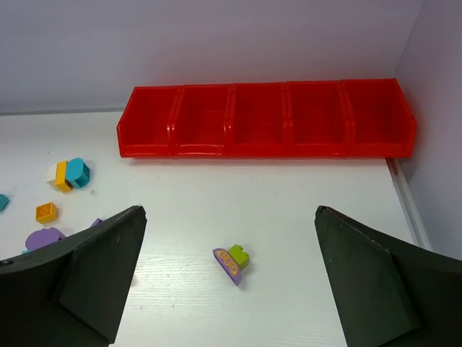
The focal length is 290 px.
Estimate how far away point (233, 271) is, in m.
0.448
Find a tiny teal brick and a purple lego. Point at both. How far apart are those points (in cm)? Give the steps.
Tiny teal brick: pixel (77, 171), depth ≈ 60.4 cm
Purple lego: pixel (221, 254), depth ≈ 46.6 cm
Gap in the image plane ≈ 34.0 cm
Depth gap = 60.4 − 46.6 = 13.8 cm
Total distance = √(gap in the image plane² + depth gap²) = √(34.0² + 13.8²) = 36.7 cm
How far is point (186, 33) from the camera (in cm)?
61.9
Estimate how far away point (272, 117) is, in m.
0.686
